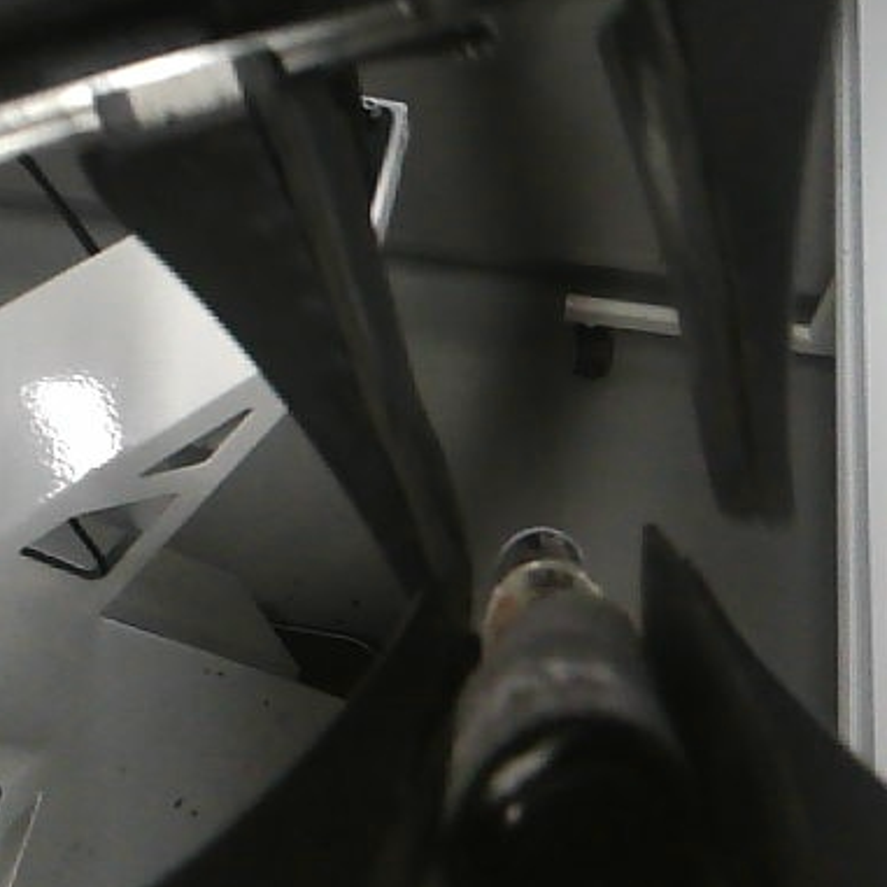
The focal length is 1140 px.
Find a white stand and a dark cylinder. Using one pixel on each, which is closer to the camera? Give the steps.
White stand: at (66, 448), depth ≈ 48.0 cm
Dark cylinder: at (550, 715), depth ≈ 8.5 cm
Compare the depths: 8.5 < 48.0
Closer to the camera: dark cylinder
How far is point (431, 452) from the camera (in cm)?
15.0
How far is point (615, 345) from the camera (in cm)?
133.2
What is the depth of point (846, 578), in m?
0.521
